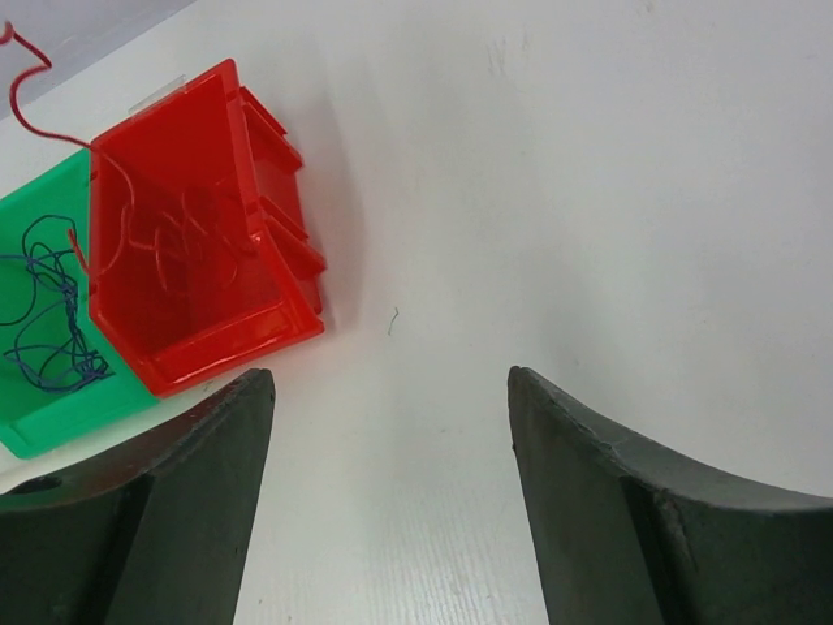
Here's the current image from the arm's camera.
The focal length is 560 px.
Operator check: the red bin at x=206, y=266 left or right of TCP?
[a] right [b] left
b
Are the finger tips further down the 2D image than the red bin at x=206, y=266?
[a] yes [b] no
a
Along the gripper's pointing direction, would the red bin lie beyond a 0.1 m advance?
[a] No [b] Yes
b
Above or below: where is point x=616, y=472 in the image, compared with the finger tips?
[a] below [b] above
a
